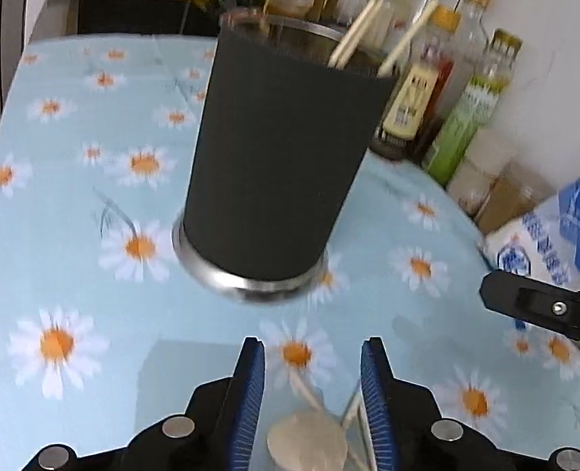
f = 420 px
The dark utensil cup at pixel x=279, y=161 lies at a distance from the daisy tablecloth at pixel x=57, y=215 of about 19 cm.
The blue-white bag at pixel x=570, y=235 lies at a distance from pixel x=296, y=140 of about 29 cm.
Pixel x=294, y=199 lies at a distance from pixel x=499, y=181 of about 28 cm.
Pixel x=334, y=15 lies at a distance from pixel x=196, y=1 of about 55 cm.
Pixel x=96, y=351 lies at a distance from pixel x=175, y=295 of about 7 cm.
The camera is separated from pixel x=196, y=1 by 94 cm.
